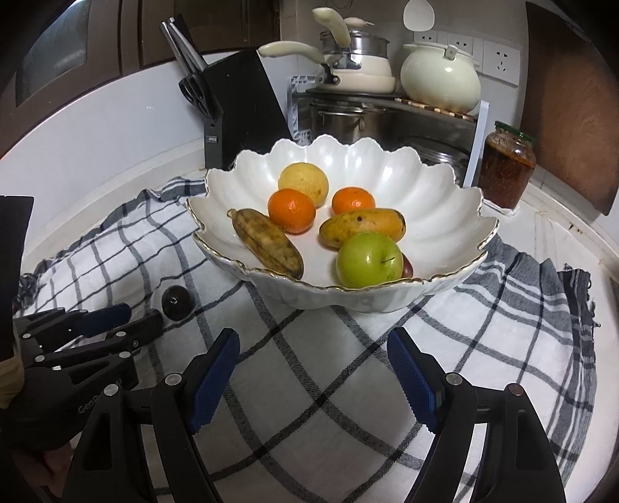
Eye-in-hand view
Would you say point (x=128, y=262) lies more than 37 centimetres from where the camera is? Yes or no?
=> No
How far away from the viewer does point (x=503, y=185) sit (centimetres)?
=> I'd say 29.0 centimetres.
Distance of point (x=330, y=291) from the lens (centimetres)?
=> 11.9 centimetres from the camera.
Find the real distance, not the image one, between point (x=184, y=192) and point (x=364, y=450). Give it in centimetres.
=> Somewhere around 39.6 centimetres.
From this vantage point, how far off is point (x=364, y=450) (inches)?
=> Roughly 4.3 inches.
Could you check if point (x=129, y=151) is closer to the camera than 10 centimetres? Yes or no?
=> No
